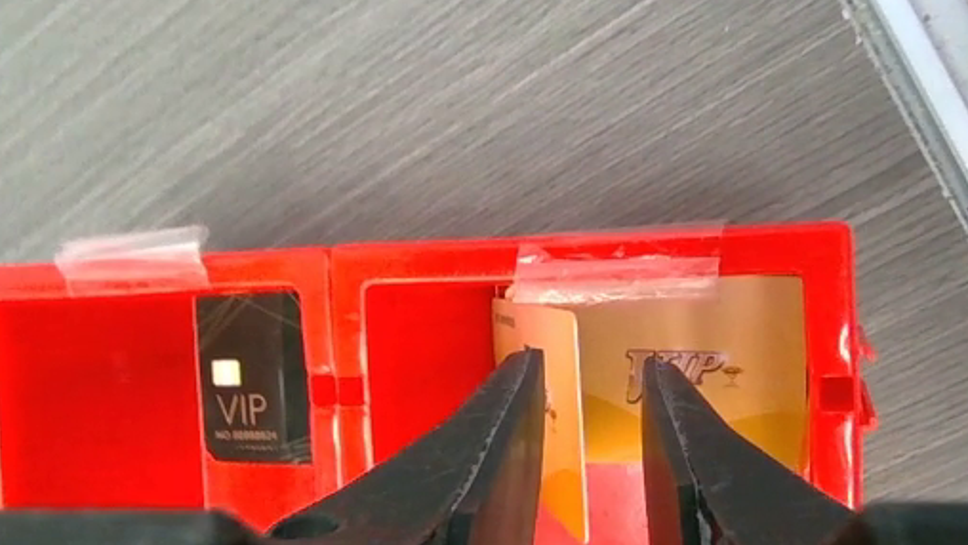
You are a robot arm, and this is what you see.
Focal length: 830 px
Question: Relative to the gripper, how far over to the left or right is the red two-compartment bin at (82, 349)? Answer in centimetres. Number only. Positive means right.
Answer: -15.9

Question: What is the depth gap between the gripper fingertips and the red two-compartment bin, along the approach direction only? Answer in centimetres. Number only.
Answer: 6.3

